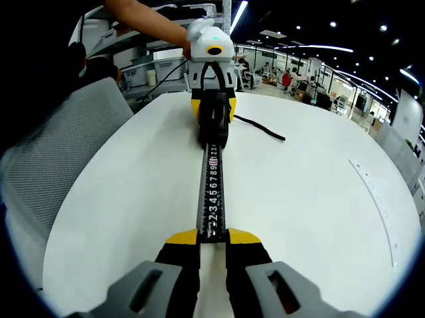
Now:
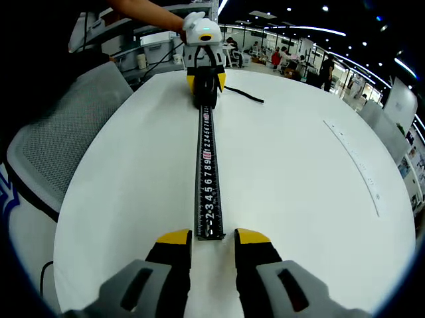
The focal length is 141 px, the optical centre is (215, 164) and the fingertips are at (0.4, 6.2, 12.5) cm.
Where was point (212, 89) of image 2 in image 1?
[222, 121]
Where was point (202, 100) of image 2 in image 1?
[206, 137]
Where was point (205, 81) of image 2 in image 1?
[213, 109]
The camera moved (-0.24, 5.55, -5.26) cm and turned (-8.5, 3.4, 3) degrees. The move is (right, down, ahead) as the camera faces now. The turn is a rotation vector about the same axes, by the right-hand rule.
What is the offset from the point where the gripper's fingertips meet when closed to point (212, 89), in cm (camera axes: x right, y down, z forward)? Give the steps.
Match in image 1: (222, 121)
Lens distortion: small
Corrected for the turn = (222, 121) rotated by (8.5, -3.4, -3) degrees = (211, 97)
Parallax in y = 97 - 89 = 8 px, too small to triangulate
Depth by eye: about 25.3 cm
Right of the camera: about -0.6 cm
Down from the camera: about -15.1 cm
From the fingertips = (right, down, depth) - fingertips = (-0.6, -15.1, 25.3) - (0.4, 6.2, 12.5) = (-1.0, -21.3, 12.8) cm
Between the fingers? no
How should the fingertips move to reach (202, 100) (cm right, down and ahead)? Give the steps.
Match in image 1: (206, 137)
Lens distortion: too large to triangulate
Depth by eye: about 26.6 cm
Right of the camera: about -2.8 cm
Down from the camera: about -13.1 cm
From the fingertips = (right, down, depth) - fingertips = (-2.8, -13.1, 26.6) - (0.4, 6.2, 12.5) = (-3.2, -19.3, 14.1) cm
Between the fingers? no
